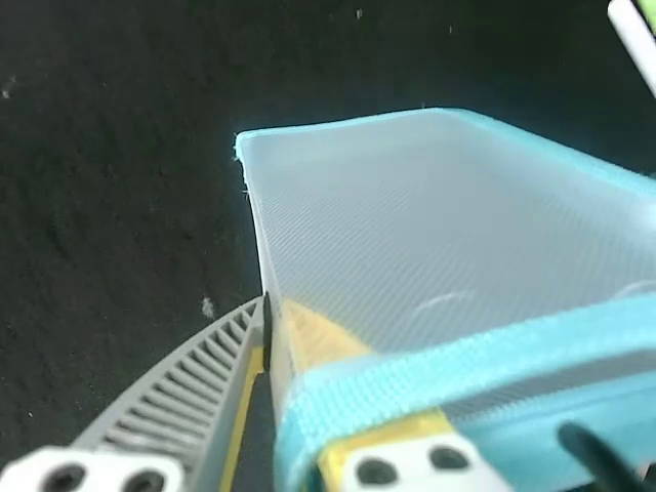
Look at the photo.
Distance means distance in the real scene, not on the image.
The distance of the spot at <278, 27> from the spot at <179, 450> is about 27 centimetres.
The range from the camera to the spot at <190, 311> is 30 centimetres.
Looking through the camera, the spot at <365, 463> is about 7 centimetres away.
